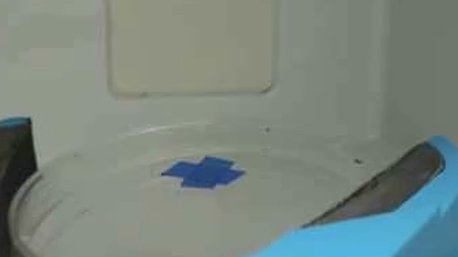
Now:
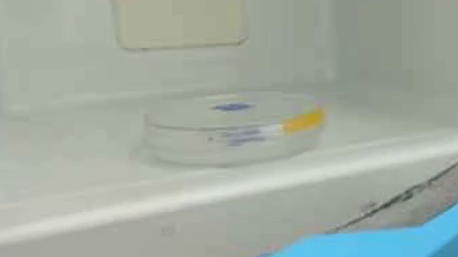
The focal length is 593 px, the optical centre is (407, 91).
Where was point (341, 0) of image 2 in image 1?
[397, 47]
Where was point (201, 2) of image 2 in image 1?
[222, 35]
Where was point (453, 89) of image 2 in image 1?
out of view
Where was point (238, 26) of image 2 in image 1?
[265, 69]
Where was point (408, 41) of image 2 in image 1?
out of view
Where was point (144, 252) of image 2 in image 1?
out of view
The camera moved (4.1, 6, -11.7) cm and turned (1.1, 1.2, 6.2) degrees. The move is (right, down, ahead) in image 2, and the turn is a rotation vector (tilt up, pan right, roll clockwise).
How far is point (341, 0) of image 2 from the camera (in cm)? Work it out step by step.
Match in image 1: (397, 47)
Lens distortion: small
With the camera's turn undone = (397, 47) rotated by (-1.1, -1.2, -6.2) degrees = (381, 60)
Disparity in y = 60 - 0 = 60 px
Pixels from centre = 60 - 91 = -31 px
Depth = (focal length · move down - pixels from centre · move ahead) / disparity = (593 · 6 - (-31) · (-11.7)) / 60 = (3558 - 362.7) / 60 = 3195.3 / 60 = 53.3 cm
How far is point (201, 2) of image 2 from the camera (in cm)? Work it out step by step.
Match in image 1: (222, 35)
Lens distortion: small
With the camera's turn undone = (222, 35) rotated by (-1.1, -1.2, -6.2) degrees = (204, 67)
Disparity in y = 67 - 2 = 65 px
Pixels from centre = 67 - 91 = -24 px
Depth = (focal length · move down - pixels from centre · move ahead) / disparity = (593 · 6 - (-24) · (-11.7)) / 65 = (3558 - 280.8) / 65 = 3277.2 / 65 = 50.4 cm
